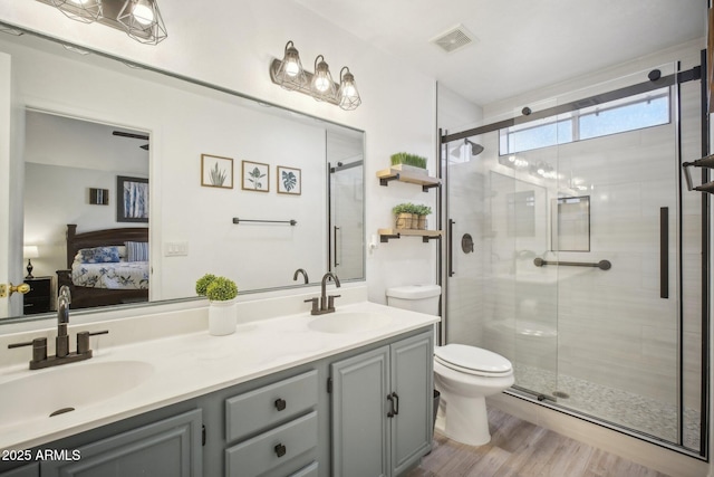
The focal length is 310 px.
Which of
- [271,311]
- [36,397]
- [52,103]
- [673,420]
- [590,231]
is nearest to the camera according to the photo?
[36,397]

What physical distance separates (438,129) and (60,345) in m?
2.82

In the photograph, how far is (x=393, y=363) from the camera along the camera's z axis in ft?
5.03

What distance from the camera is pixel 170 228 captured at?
140cm

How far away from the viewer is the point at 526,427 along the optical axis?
223 centimetres

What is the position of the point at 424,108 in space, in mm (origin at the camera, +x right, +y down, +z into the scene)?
(576, -1105, 2680)

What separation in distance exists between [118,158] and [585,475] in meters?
2.82

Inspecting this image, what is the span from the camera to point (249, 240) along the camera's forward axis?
1.65m

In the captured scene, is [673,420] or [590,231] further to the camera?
[590,231]

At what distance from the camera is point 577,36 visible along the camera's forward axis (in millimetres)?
2164

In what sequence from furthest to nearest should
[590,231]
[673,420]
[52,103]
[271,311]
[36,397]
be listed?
[590,231] → [673,420] → [271,311] → [52,103] → [36,397]

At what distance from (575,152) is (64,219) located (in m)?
3.42

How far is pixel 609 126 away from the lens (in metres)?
2.54

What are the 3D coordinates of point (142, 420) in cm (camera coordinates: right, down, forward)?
(-57, 48, 84)

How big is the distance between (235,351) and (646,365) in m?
3.00

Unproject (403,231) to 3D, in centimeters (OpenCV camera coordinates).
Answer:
(33, -5, 227)

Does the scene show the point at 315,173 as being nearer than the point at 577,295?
Yes

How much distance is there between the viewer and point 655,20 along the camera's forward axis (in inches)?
78.9

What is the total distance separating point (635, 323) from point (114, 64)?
3664 mm

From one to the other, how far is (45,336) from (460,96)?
337 cm

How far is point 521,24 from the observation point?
2033mm

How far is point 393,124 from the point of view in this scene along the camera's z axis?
2408mm

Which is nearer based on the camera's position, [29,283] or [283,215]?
[29,283]
